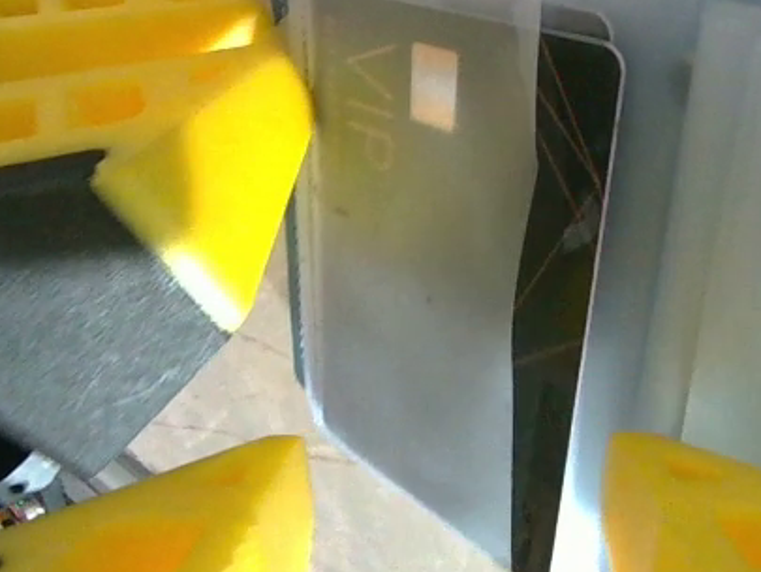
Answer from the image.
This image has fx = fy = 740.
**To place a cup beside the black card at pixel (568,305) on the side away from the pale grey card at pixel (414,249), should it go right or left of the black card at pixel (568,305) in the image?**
right

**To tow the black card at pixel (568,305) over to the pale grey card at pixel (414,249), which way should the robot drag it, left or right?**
left

